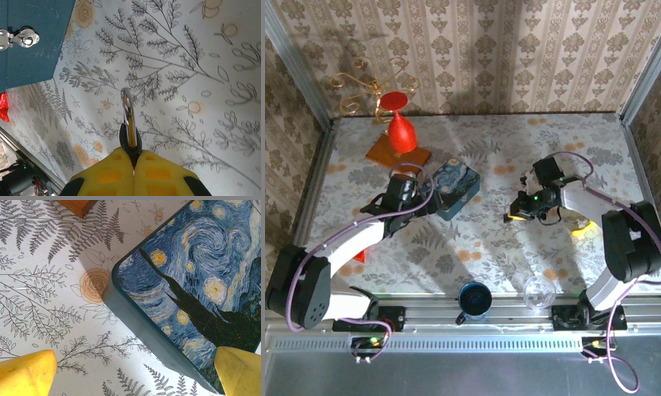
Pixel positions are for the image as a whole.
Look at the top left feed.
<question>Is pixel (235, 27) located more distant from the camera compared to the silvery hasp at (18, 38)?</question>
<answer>no</answer>
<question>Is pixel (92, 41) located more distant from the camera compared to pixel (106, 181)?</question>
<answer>yes</answer>
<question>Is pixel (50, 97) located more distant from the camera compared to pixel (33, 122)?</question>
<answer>no</answer>
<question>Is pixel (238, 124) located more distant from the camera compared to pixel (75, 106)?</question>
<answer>no</answer>
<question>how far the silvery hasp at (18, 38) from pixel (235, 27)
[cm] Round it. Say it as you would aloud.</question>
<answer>eighteen centimetres</answer>
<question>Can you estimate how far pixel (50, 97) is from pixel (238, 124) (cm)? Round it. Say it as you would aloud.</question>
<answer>twenty-six centimetres</answer>
